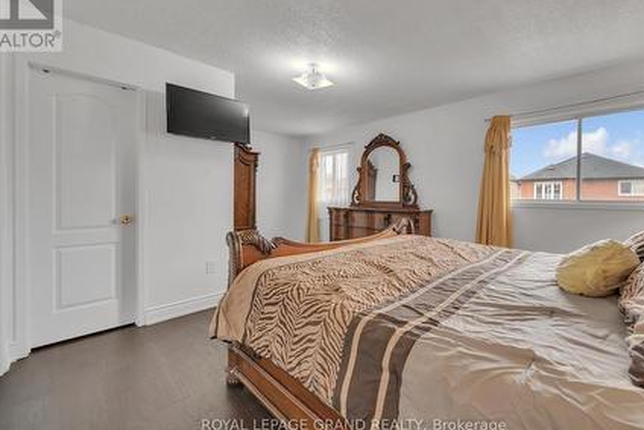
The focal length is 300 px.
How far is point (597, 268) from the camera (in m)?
1.356
